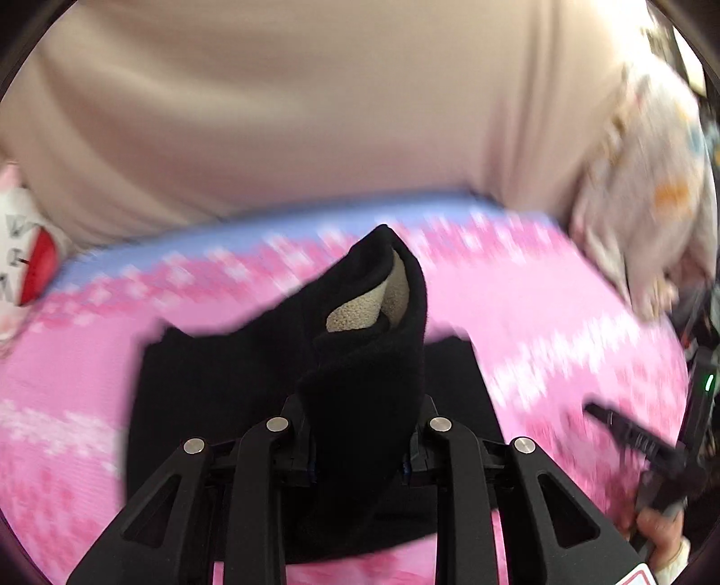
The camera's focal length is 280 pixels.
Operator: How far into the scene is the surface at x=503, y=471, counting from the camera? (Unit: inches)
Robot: 2.5 inches
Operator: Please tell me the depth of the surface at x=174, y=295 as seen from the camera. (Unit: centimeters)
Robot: 34.3 centimeters
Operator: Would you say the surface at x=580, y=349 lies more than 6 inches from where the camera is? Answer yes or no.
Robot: yes
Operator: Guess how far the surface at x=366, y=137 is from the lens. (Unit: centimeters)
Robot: 34.6 centimeters
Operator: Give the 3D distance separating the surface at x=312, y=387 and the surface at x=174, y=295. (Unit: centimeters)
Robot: 38.0 centimeters
